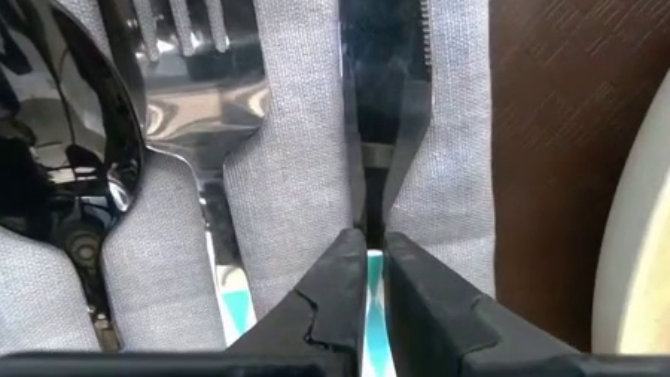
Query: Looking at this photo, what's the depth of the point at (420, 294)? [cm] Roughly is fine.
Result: 8
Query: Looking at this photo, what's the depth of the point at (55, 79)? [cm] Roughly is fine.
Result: 8
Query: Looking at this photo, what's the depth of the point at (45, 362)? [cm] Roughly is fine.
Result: 4
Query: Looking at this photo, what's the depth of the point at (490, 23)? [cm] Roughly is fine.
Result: 10
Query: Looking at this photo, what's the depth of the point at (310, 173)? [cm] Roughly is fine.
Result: 10
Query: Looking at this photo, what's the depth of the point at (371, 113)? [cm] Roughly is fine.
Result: 10
